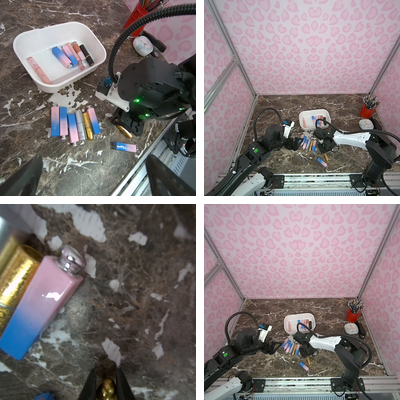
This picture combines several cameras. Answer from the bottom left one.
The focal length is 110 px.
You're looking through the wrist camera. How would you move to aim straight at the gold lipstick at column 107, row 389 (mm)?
Right by 1 mm and down by 6 mm.

